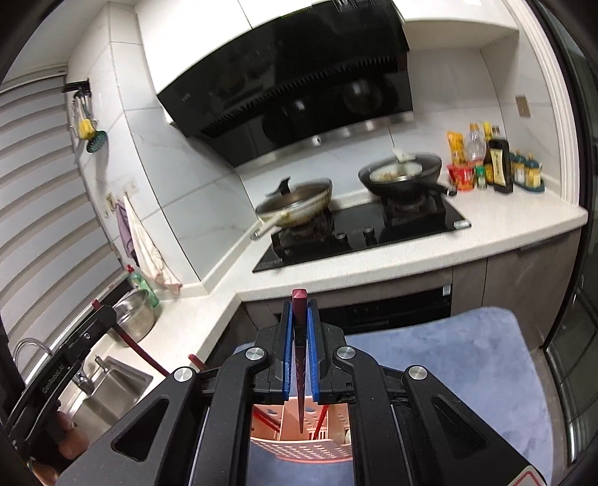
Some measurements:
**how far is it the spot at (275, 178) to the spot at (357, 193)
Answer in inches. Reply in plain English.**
Going straight from the spot at (275, 178) to the spot at (357, 193) covers 16.4 inches.

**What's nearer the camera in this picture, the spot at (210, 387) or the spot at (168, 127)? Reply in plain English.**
Comparing the spot at (210, 387) and the spot at (168, 127), the smaller distance from the camera belongs to the spot at (210, 387).

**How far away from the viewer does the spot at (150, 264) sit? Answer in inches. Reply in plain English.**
The depth of the spot at (150, 264) is 27.9 inches.

